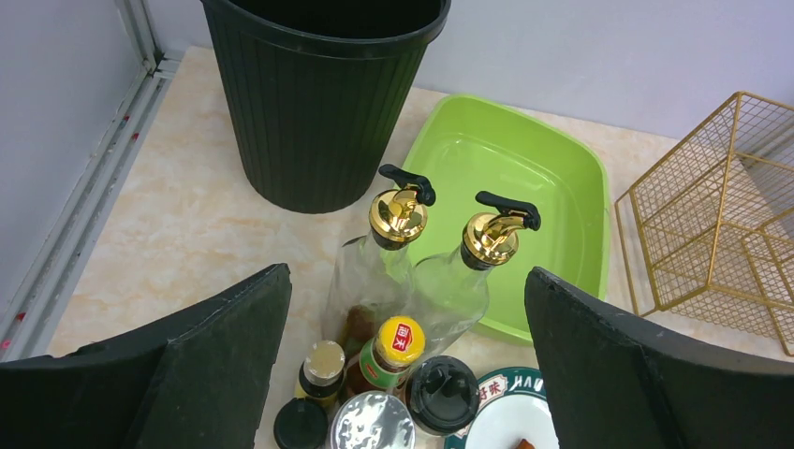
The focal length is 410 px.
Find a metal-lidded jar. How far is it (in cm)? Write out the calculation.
Location: (373, 425)
Opposite edges: (334, 420), (410, 420)
Span in the image = 410 - 334 = 76 px
True span: about 5.3 cm
Distance = focal length * true span / span in the image = 410 * 5.3 / 76 = 28.6 cm
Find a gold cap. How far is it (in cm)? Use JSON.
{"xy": [489, 231], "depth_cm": 24.8}
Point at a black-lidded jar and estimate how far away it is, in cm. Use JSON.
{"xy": [439, 395], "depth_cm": 33.5}
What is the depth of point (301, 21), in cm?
48.8
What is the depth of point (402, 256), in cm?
27.0
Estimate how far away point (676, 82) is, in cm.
73.5
